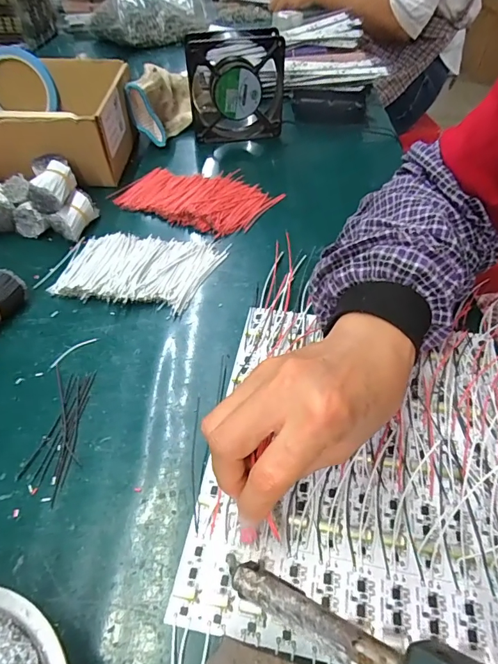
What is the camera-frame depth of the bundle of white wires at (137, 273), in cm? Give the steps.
Edge pixels: (48, 291), (227, 251)
Real size across the line of sight ≈ 17.5 cm
Apparent size = √((227 − 48)² + (291 − 251)²) = 183 px
Focal length ≈ 410 px
Distance = focal length × real size / apparent size = 410 × 17.5 / 183 = 39.2 cm
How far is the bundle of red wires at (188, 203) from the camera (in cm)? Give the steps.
Edge pixels: (113, 203), (284, 195)
Real size across the line of sight ≈ 19.6 cm
Apparent size = √((284 − 113)² + (203 − 195)²) = 171 px
Distance = focal length × real size / apparent size = 410 × 19.6 / 171 = 47.0 cm
